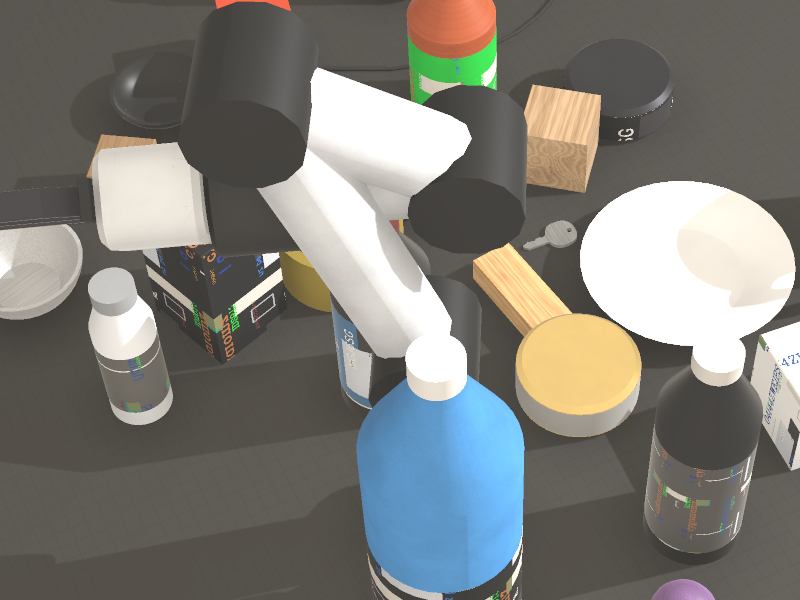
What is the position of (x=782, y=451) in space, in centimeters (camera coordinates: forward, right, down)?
(119.7, 25.5, 10.1)

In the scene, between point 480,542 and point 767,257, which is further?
point 767,257

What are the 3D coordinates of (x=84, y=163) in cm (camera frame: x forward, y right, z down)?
(139.4, -24.5, -10.6)

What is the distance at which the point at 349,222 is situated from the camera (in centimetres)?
91.9

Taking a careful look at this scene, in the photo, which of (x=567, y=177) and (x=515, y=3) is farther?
(x=515, y=3)

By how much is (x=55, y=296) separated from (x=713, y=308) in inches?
18.38

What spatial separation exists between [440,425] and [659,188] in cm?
49.2

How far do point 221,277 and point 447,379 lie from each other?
368 millimetres

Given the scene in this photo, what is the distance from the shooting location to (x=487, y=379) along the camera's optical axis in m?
1.251

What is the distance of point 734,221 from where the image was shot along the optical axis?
131.4 cm

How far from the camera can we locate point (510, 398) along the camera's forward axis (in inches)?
48.81

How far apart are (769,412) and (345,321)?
0.292m

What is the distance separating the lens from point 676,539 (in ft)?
3.722

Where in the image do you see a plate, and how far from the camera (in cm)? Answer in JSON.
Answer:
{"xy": [687, 262], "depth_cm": 130.2}

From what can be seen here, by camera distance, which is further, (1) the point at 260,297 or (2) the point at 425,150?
(1) the point at 260,297

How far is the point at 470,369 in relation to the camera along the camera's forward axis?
1005 mm

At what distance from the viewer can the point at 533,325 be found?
49.30 inches

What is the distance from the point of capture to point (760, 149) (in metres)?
1.373
